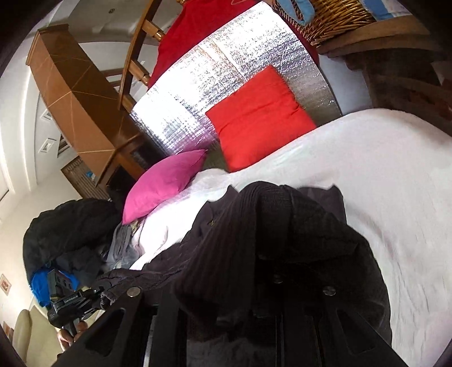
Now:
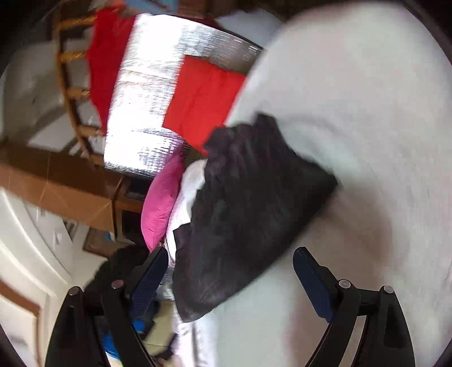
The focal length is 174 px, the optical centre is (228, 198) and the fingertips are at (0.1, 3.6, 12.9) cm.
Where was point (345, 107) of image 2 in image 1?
[409, 244]
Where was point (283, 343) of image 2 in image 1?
out of view
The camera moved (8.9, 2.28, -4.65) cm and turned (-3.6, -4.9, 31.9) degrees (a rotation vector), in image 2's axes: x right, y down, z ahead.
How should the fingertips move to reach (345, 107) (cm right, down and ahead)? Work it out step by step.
Same point in image 1: (409, 244)
Lens distortion: too large to triangulate
Depth ≈ 13.7 cm
Right of the camera ≈ 12.6 cm
Down from the camera ≈ -9.9 cm
Offset = (right, down, depth) − fingertips = (12.6, -9.9, 13.7) − (0.1, 3.6, 12.9) = (12.5, -13.5, 0.8) cm
Between the fingers? no
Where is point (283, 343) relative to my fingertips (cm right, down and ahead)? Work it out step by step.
Same point in image 1: out of view, so can't triangulate
Depth ≈ 12.4 cm
Right of the camera ≈ 5.5 cm
Down from the camera ≈ 14.6 cm
Offset = (right, down, depth) − fingertips = (5.5, 14.6, 12.4) − (0.1, 3.6, 12.9) = (5.4, 11.0, -0.5) cm
Between the fingers? no
